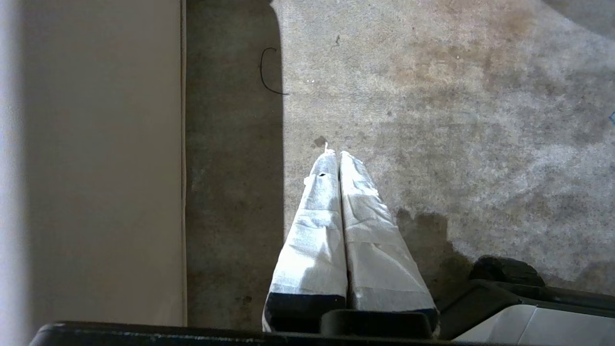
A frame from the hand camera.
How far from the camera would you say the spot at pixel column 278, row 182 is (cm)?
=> 58.5 centimeters
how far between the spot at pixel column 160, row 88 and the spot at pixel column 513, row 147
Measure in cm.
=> 59.8 centimeters
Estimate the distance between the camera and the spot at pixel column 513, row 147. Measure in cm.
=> 57.7 centimeters
